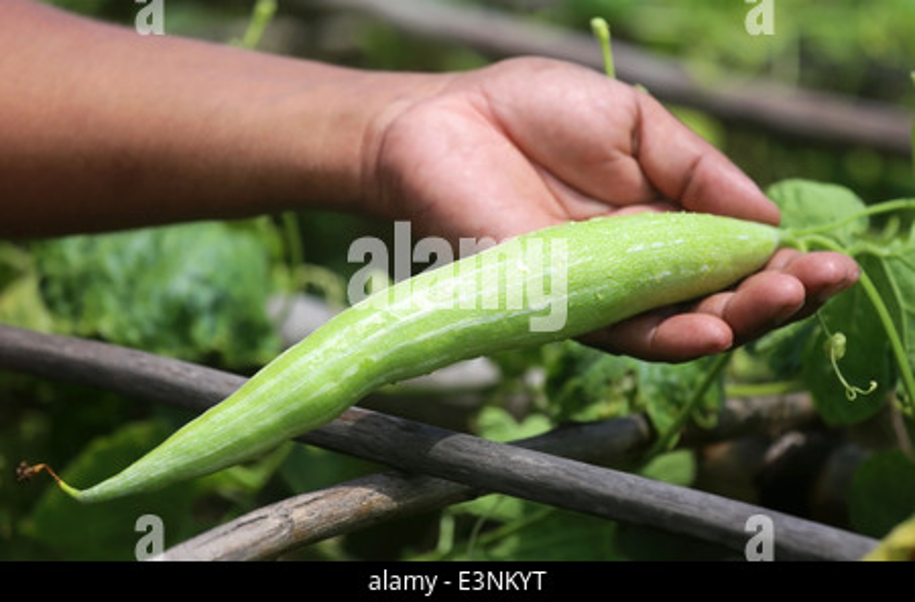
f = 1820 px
length estimate for the long green gourd at (458, 330)	30 centimeters
